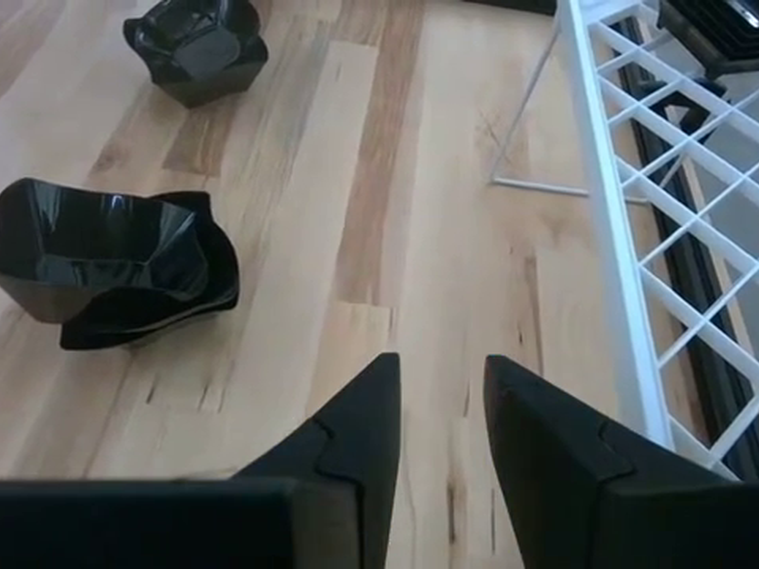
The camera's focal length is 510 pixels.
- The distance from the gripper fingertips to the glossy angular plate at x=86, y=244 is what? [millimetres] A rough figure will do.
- 215 millimeters
